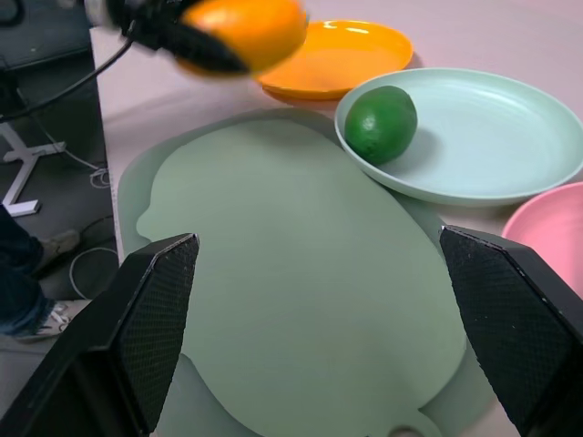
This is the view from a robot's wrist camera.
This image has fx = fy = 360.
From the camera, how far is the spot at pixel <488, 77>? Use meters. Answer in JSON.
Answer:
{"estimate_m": 0.338}
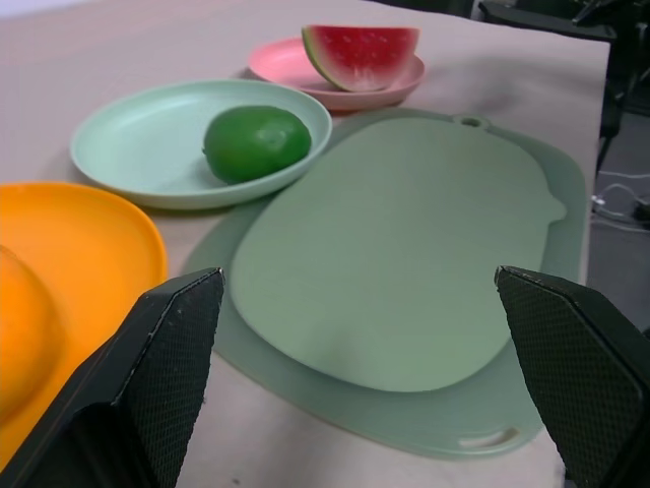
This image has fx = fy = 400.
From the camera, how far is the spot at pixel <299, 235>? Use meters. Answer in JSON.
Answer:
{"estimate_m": 0.252}
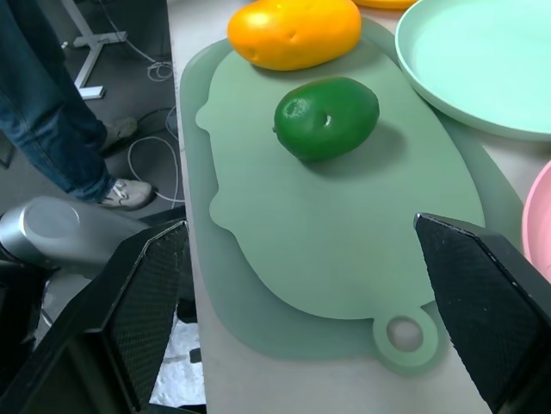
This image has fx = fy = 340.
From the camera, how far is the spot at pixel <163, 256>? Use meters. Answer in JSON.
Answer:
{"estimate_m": 0.082}
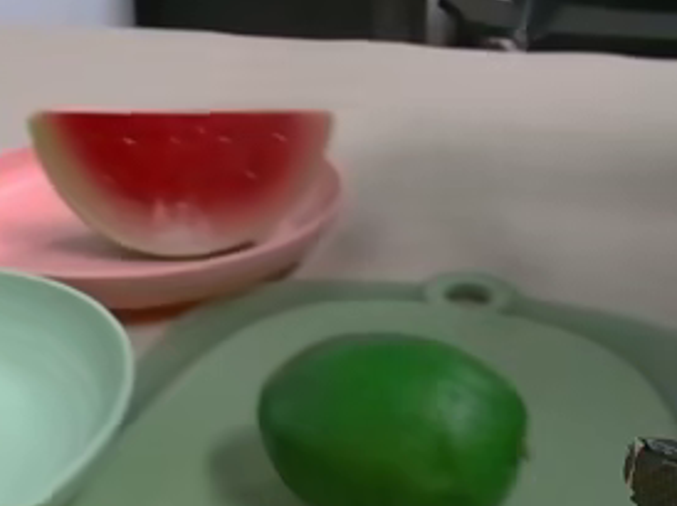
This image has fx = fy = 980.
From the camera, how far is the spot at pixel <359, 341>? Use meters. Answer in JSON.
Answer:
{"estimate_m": 0.248}
